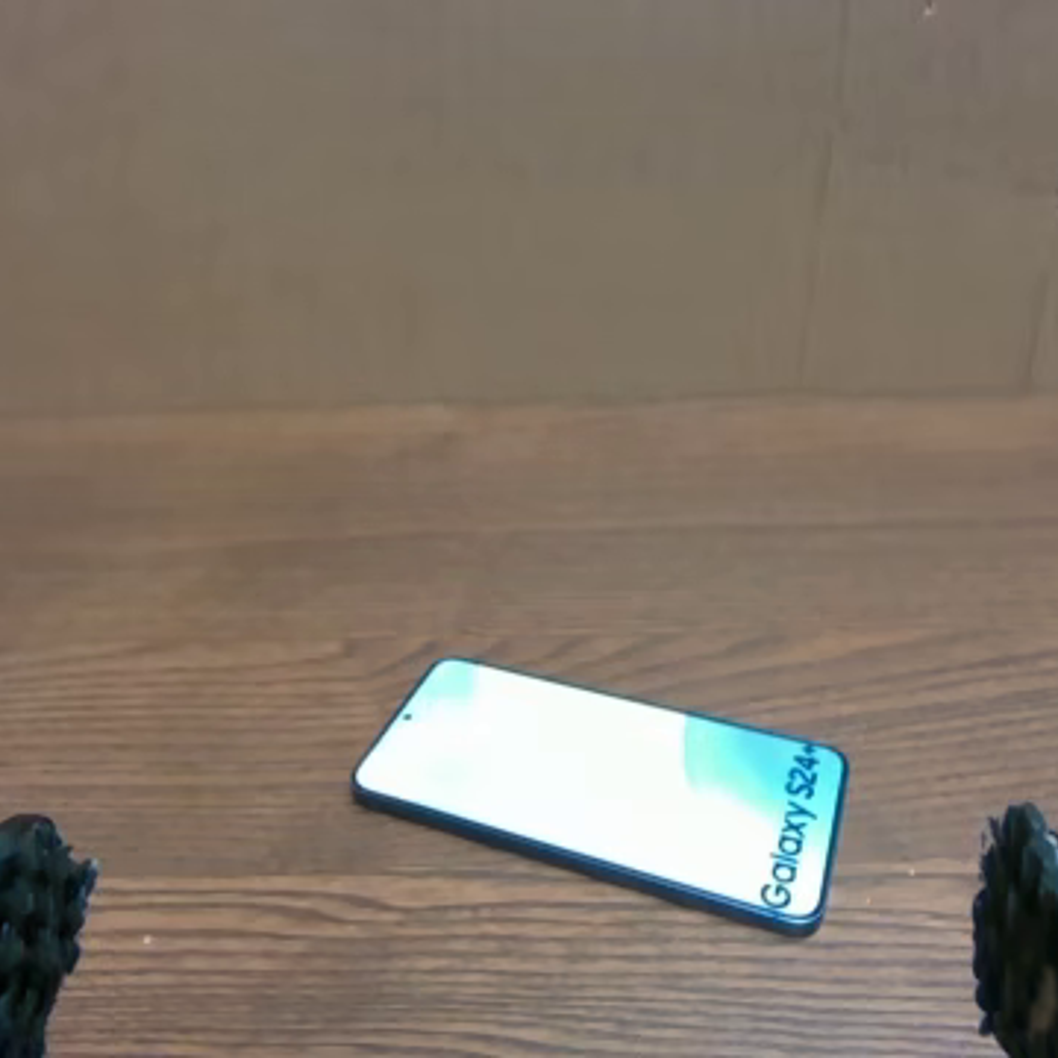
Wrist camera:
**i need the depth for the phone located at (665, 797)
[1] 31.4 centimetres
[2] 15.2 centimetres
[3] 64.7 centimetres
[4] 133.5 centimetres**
1

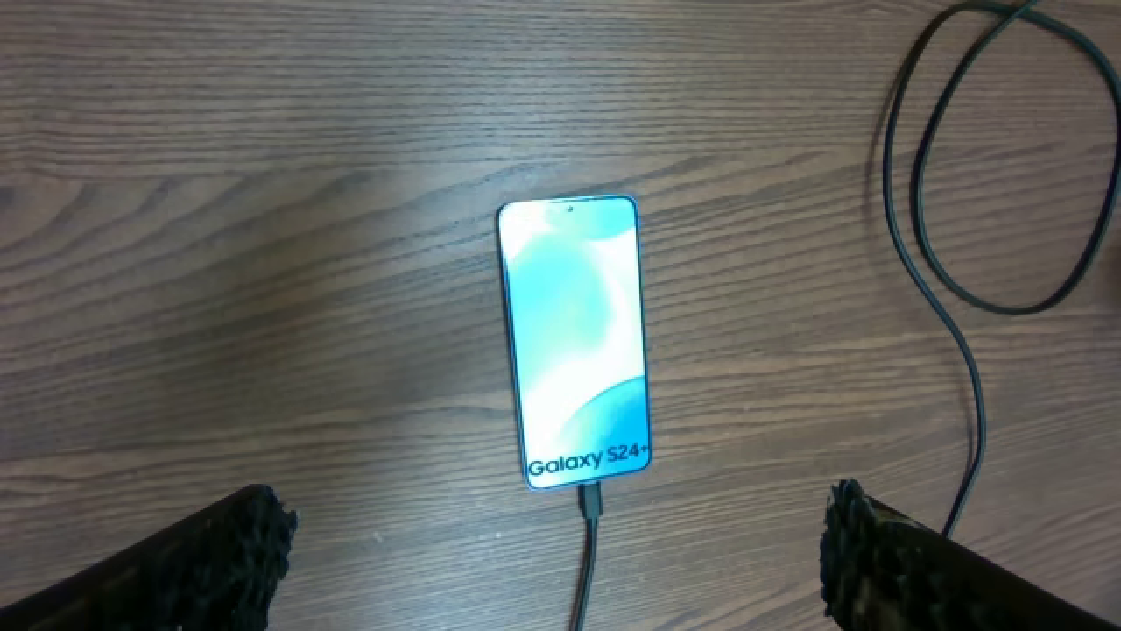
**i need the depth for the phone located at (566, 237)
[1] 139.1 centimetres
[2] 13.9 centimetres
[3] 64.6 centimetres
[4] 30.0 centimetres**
4

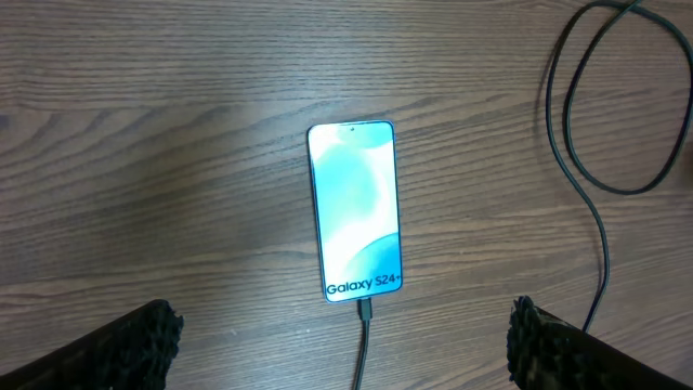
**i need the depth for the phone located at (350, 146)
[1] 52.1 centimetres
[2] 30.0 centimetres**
2

